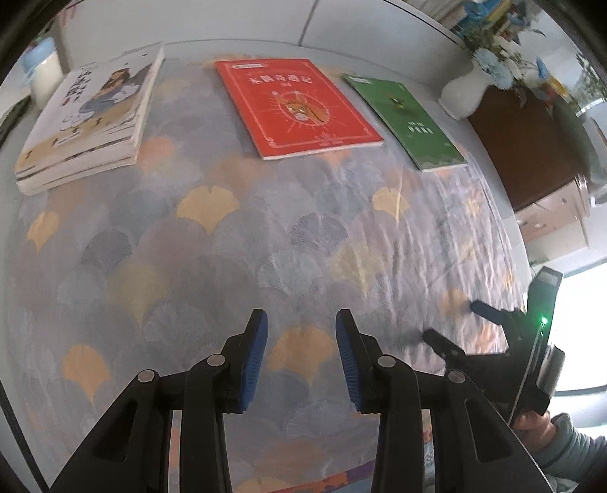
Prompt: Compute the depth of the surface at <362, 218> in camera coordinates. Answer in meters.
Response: Roughly 0.239 m.

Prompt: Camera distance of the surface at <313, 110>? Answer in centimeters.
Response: Roughly 27.0 cm.

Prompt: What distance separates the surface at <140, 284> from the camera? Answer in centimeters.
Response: Roughly 15.6 cm.

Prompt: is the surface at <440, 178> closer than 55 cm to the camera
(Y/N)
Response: Y.

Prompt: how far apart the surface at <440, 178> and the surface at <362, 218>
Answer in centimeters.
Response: Roughly 18.1 cm.

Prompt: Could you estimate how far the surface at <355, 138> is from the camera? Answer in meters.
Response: Roughly 0.270 m.

